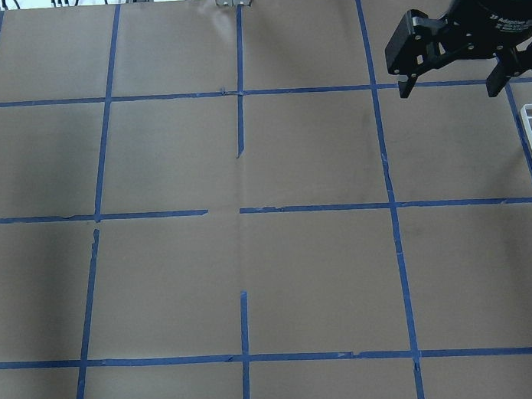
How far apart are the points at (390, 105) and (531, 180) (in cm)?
26.1
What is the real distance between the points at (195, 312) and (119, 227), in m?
0.20
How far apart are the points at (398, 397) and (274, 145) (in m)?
0.45
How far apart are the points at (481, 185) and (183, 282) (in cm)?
51.0
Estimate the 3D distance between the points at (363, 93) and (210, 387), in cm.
57.4
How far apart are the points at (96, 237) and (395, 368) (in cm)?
50.4
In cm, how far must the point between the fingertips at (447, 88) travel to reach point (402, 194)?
33.4
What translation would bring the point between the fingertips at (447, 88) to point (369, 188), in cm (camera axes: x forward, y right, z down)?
32.7, 0.3, 8.5
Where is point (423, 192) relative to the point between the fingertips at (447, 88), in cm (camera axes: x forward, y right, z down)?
31.6, 8.9, 9.3
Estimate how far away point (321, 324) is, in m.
0.80
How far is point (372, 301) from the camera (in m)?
0.81
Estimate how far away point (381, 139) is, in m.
0.93
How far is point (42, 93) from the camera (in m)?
1.00
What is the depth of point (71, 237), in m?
0.89
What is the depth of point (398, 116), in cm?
94.0
